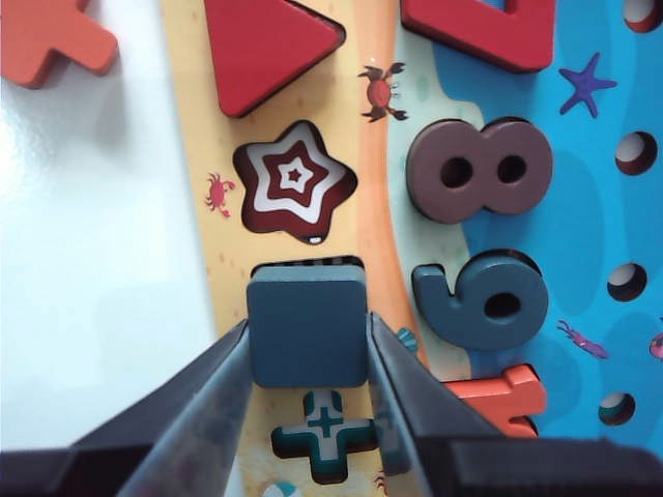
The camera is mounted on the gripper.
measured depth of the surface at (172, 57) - 13.1cm
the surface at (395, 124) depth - 13.8cm
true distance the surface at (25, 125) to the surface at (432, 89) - 11.4cm
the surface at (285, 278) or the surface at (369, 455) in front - the surface at (285, 278)
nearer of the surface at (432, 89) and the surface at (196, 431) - the surface at (196, 431)
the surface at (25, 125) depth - 13.0cm
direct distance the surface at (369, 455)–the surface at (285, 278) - 8.8cm
